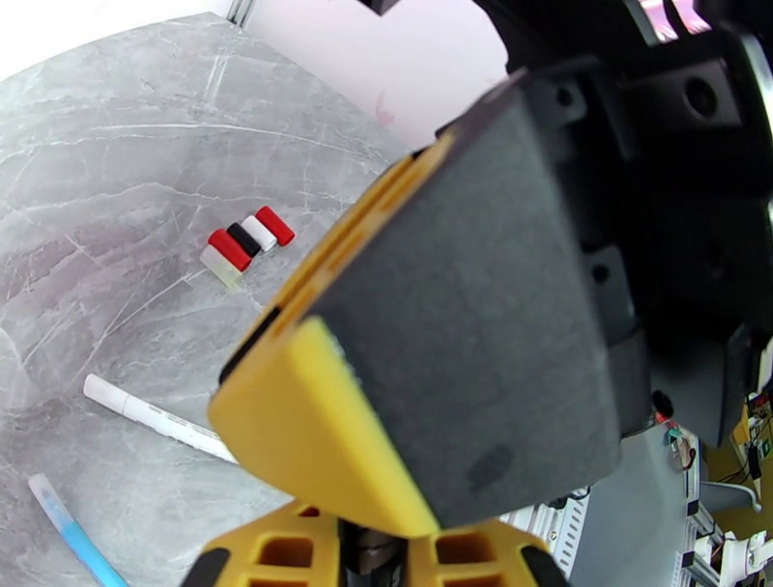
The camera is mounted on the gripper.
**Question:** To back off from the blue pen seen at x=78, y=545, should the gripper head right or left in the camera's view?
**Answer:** right

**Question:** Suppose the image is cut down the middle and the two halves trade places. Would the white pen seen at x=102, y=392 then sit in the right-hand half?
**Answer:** yes

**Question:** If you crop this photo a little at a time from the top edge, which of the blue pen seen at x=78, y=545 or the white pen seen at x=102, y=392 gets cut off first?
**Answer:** the white pen

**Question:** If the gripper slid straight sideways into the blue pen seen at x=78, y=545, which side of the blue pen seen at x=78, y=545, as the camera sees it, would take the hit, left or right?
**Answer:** right

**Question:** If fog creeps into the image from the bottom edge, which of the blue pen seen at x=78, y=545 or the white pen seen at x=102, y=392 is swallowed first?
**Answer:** the blue pen

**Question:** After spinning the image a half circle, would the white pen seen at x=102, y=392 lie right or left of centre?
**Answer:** right

